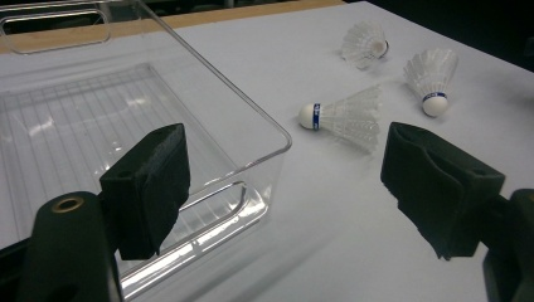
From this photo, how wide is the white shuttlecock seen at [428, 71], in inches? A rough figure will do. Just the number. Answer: 2
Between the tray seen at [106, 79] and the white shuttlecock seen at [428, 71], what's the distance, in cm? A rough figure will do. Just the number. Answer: 39
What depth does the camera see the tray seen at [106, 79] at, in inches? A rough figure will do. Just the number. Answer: 12
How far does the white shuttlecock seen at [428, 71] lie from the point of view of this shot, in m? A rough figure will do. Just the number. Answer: 0.34
